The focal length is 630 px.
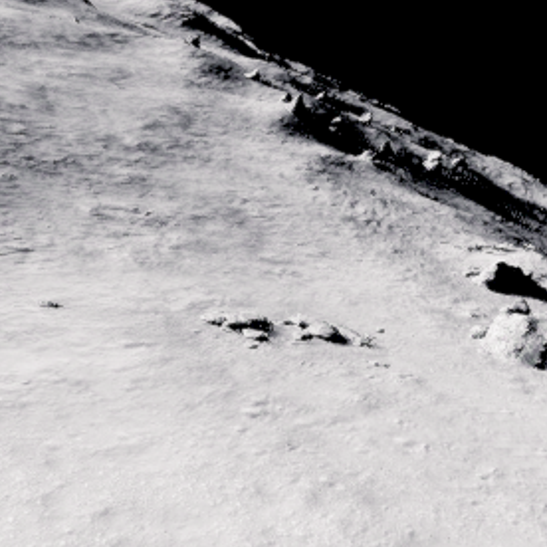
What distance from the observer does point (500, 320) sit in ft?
95.4

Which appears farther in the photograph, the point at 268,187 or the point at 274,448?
the point at 268,187

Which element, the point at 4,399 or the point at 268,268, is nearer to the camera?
the point at 4,399

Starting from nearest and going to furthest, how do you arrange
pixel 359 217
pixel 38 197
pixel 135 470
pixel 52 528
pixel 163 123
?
pixel 52 528
pixel 135 470
pixel 38 197
pixel 359 217
pixel 163 123

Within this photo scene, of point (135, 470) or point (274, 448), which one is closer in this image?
point (135, 470)

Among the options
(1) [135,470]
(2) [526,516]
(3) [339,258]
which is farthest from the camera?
(3) [339,258]

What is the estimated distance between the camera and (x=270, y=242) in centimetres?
4899

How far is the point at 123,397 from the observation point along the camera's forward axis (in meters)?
16.2

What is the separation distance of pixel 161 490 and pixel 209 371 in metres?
7.54

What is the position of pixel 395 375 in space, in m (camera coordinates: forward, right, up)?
(22.50, 4.10, -3.61)

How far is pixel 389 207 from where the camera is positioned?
240 feet

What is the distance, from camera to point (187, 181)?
59071mm

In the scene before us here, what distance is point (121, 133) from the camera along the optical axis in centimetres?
6666

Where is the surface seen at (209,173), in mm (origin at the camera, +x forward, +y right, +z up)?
(63684, -6705, 9784)

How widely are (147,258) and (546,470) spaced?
23.9 meters

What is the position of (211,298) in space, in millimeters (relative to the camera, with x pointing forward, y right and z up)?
(29276, -3009, -1207)

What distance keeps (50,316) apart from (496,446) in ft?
48.7

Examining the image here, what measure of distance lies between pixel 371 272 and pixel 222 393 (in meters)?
30.9

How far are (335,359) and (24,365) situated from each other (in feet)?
36.7

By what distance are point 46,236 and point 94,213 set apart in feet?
26.7

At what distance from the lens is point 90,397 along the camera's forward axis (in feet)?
51.7

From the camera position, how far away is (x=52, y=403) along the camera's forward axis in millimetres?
14943

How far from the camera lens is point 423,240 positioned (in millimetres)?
61340
